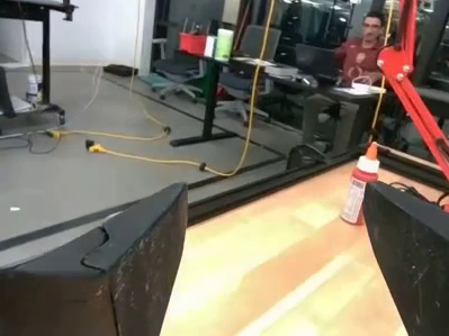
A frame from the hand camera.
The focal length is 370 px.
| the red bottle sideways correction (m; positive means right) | 0.15 |
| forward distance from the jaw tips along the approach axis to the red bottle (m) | 0.35 |
